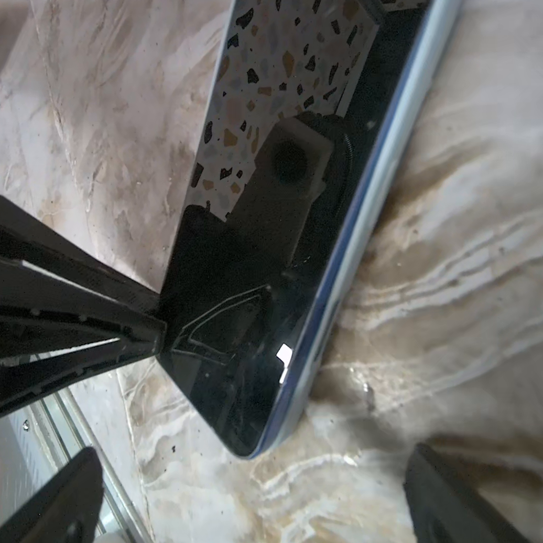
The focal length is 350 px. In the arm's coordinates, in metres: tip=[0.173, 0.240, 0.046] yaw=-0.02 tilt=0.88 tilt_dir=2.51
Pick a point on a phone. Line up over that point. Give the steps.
Phone: at (341, 24)
Going straight down, the gripper lands at: (320, 424)
Gap right in the image ≈ 0.017 m
Gap up in the image ≈ 0.110 m
Image right, in the arm's axes = (cos(yaw), sin(yaw)) = (cos(-0.02), sin(-0.02)) = (1.000, -0.020)
Image up, in the arm's axes = (-sin(yaw), cos(yaw)) = (0.020, 1.000)
Move = gap right × image right + gap up × image up = 0.017 × (1.000, -0.020) + 0.110 × (0.020, 1.000) = (0.019, 0.110) m
New position = tip + move = (0.173, 0.240) + (0.019, 0.110) = (0.192, 0.350) m
Distance to move = √(0.019² + 0.110²) = 0.112 m
Lined up before moving (within 0.02 m)? 0.112 ≥ 0.02, so no
